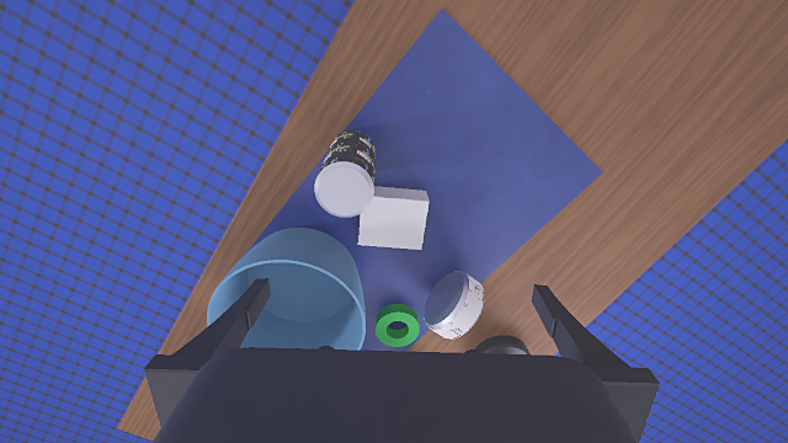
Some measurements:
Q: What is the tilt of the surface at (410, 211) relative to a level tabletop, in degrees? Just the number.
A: 0
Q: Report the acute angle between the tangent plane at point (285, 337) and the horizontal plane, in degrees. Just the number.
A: 80
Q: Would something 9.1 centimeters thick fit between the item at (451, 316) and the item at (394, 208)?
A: No.
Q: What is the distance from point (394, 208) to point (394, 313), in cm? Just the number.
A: 16.6
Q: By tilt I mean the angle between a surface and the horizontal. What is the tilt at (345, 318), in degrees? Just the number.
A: 79
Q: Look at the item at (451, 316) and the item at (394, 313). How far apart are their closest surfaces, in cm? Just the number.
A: 2.3
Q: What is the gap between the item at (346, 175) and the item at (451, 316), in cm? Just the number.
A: 17.6
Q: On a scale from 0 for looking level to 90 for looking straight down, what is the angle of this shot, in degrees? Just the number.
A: 65
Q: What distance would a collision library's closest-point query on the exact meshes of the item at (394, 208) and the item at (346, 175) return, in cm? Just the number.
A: 1.6
